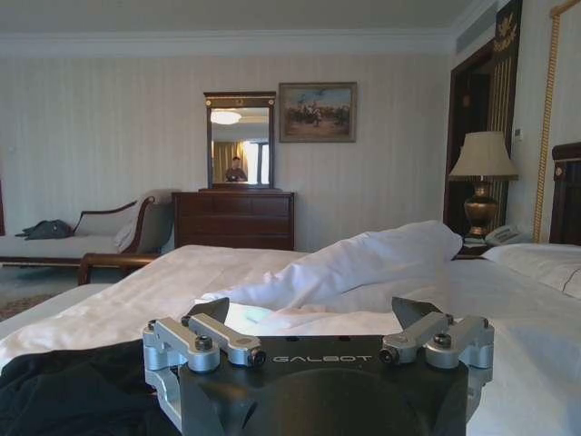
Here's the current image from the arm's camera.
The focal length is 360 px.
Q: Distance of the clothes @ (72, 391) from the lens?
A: 49.2 centimeters.
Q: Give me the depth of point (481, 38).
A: 280.4 centimeters.
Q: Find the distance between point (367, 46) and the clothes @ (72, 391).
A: 362.7 centimeters.
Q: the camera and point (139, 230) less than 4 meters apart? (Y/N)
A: Y.
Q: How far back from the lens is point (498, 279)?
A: 145.1 centimeters.
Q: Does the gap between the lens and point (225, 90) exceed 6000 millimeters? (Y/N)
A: N.
